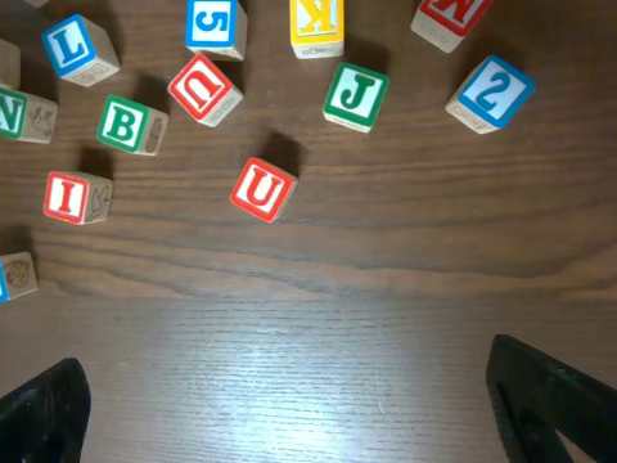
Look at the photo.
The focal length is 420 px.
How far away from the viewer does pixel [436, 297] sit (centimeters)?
roughly 27.9 cm
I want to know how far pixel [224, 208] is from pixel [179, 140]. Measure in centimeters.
roughly 5.6 cm
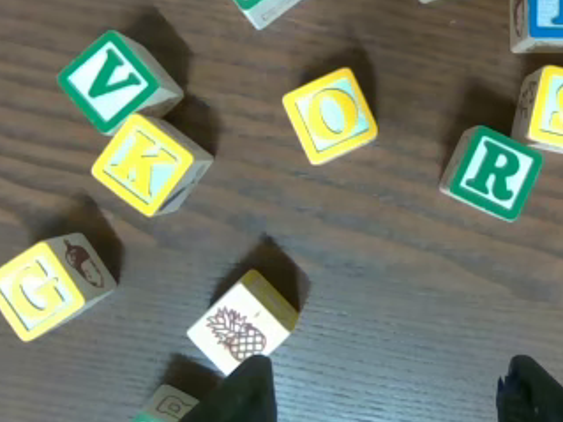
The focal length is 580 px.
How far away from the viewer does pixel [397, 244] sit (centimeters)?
roughly 25.2 cm
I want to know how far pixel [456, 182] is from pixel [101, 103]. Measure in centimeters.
roughly 14.1 cm
